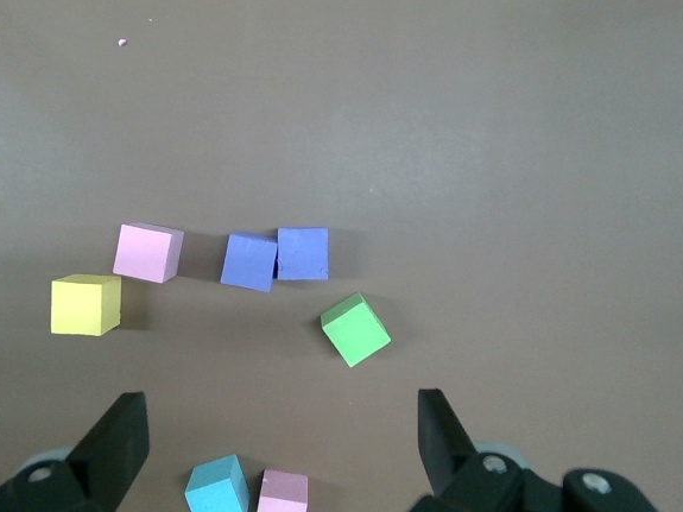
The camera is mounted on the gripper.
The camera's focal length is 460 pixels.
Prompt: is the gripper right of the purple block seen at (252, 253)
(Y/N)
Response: Y

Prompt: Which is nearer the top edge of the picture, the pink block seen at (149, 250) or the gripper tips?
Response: The pink block seen at (149, 250) is nearer the top of the picture than the gripper tips.

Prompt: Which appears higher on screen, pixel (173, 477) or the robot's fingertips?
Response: The robot's fingertips are higher in the photo.

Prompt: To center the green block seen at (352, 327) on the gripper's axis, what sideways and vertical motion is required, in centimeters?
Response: The sideways and vertical offset from the gripper's axis to the green block seen at (352, 327) is 5.9 cm to the right and 10.1 cm down.

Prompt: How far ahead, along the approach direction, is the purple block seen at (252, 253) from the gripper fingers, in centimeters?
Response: 37.5 cm ahead.

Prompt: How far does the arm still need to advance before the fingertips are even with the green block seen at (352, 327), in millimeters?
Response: Around 372 mm to go.

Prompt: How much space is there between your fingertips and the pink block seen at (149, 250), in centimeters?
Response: 41.2 cm, roughly.

